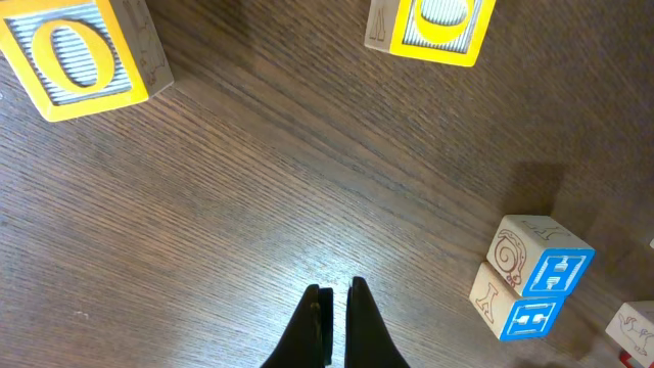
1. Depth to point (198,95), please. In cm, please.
Point (198,95) sits about 12.7cm away.
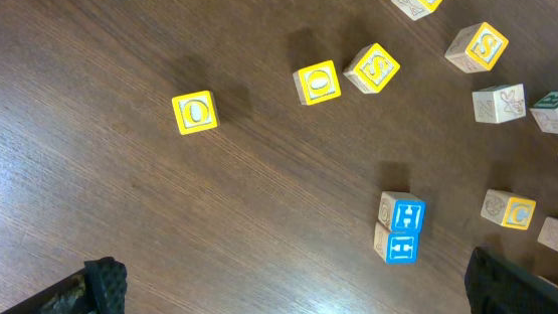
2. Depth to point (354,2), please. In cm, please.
Point (354,2) sits about 29.1cm away.
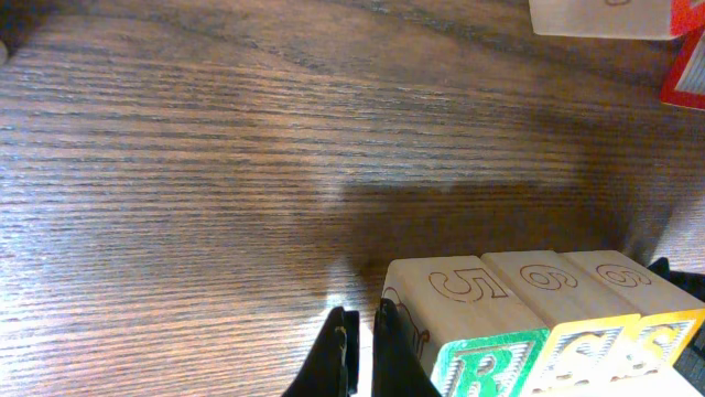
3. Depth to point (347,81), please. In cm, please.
Point (347,81) sits about 7.8cm away.
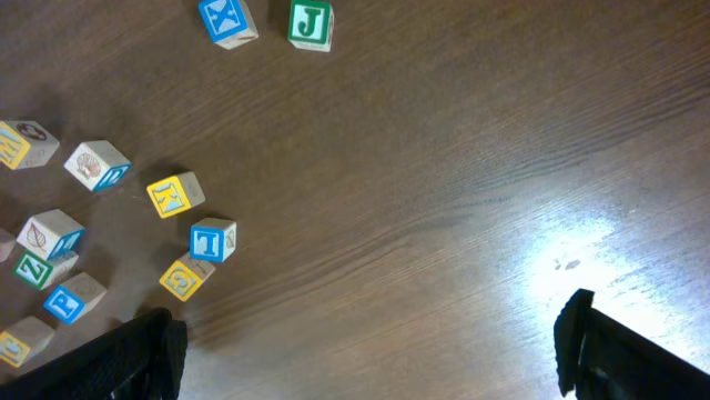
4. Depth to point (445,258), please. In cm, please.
Point (445,258) sits about 34.2cm away.
